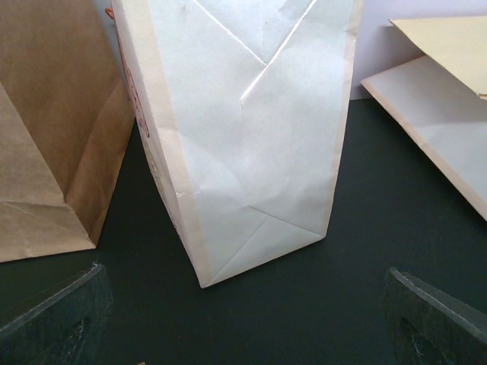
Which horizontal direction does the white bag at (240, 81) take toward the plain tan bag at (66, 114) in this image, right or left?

left

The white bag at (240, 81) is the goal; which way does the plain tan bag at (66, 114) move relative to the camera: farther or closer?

closer

